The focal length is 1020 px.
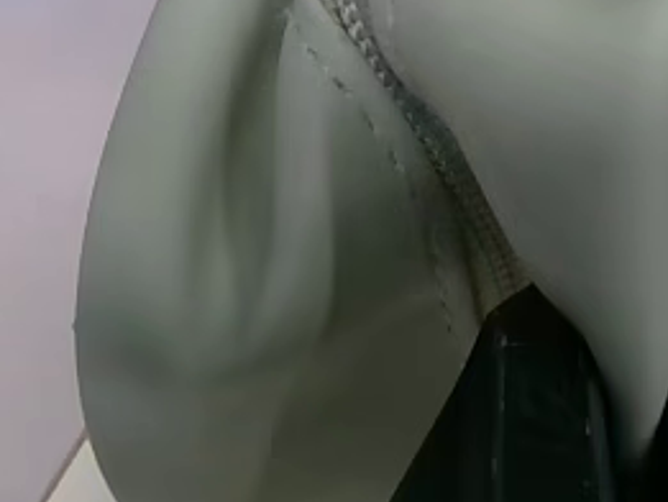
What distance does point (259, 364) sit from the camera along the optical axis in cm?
9.1

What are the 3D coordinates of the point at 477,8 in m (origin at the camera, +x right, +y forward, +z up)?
(0.010, 0.070, 0.017)

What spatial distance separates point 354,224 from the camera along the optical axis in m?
0.089

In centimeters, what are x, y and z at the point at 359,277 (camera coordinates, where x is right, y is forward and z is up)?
(0.2, 9.1, -0.2)

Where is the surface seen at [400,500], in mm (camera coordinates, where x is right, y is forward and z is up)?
(4, 65, -16)

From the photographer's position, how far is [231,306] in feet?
0.291

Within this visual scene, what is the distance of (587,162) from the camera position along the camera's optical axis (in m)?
0.065

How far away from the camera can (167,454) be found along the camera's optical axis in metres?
0.094

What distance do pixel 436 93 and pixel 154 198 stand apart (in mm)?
26

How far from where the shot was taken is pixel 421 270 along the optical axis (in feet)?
0.306

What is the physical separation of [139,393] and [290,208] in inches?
0.81

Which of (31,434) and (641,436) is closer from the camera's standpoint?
(641,436)

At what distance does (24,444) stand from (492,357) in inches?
9.67

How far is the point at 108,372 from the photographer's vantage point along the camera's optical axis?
0.298 feet

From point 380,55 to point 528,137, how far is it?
19mm

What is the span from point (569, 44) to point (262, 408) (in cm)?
4.5

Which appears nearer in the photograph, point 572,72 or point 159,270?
point 572,72

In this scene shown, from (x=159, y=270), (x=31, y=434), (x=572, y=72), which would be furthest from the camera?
(x=31, y=434)

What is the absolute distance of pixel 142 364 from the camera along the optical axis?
0.294 feet

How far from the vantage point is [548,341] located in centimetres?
7.2

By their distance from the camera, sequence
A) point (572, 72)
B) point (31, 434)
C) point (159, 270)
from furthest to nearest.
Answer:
point (31, 434)
point (159, 270)
point (572, 72)

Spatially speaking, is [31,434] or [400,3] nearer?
[400,3]
